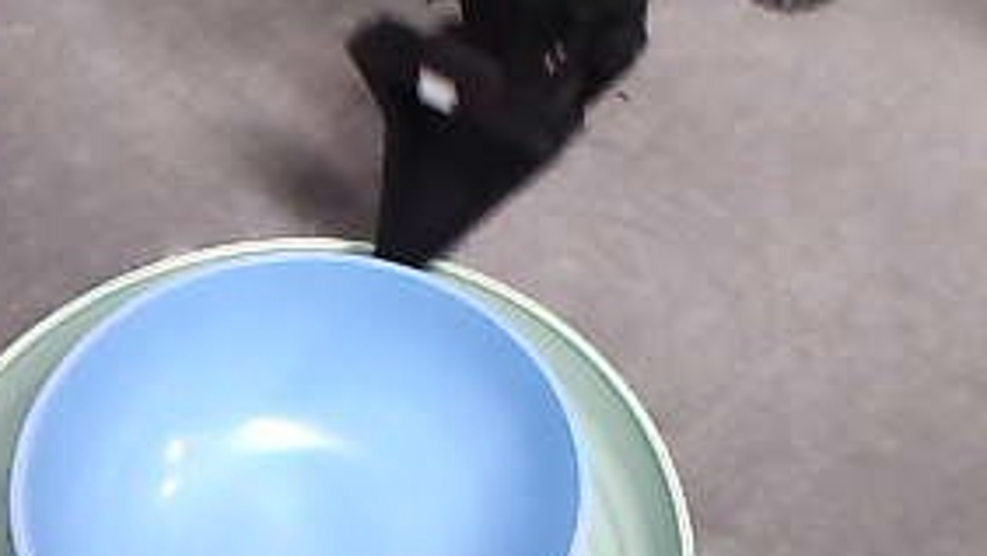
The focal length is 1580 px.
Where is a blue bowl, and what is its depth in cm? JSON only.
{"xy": [299, 480], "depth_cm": 43.7}
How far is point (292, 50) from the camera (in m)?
0.560
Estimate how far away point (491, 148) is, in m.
0.451
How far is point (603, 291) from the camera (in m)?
0.512
